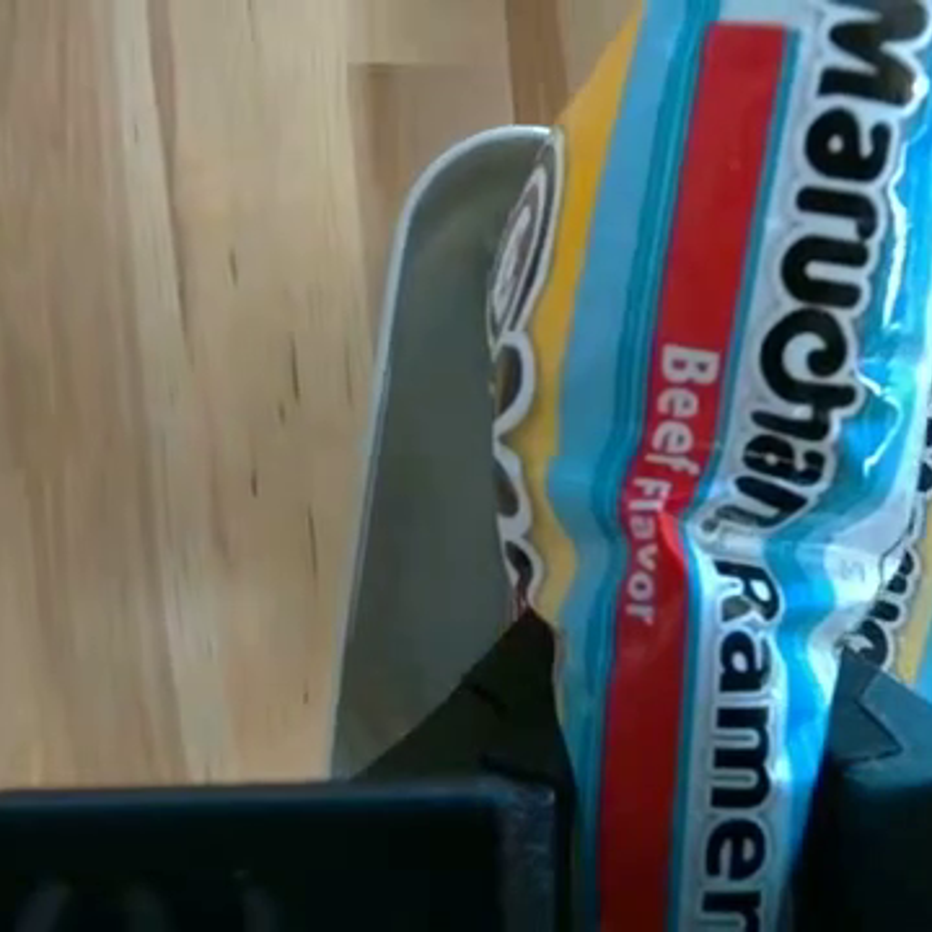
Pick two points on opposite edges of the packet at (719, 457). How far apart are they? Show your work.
Actual size ≈ 3.7 cm
Edge pixels: (497, 432), (916, 480)
Size in pixels = √((916 - 497)² + (480 - 432)²) = 422 px
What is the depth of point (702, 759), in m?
0.06
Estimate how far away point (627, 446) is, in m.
0.07
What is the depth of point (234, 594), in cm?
21.7
